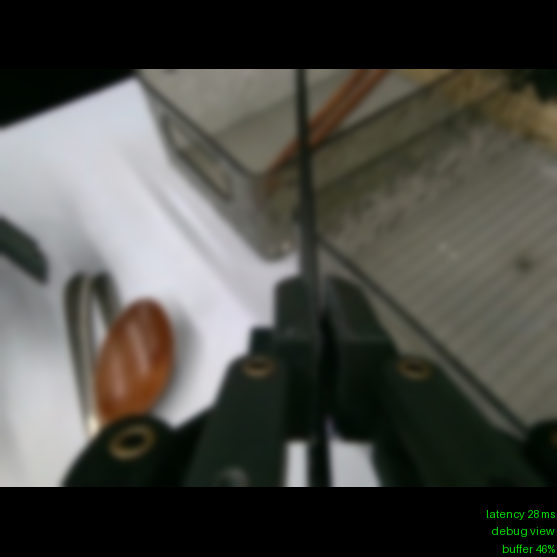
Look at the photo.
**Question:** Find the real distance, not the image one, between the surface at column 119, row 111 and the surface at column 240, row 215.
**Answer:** roughly 228 millimeters

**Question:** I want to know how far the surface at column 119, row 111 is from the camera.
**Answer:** Maybe 376 millimeters.

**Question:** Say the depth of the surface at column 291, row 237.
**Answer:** I'd estimate 247 millimeters.

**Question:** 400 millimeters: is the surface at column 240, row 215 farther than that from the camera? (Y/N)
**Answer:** N.

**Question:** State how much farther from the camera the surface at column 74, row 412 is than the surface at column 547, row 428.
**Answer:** It's 150 millimeters deeper.

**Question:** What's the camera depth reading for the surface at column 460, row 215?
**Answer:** 268 millimeters from the camera.

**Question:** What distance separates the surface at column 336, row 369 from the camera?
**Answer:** Depth: 77 millimeters.

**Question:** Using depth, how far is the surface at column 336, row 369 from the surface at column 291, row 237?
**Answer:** Somewhere around 176 millimeters.

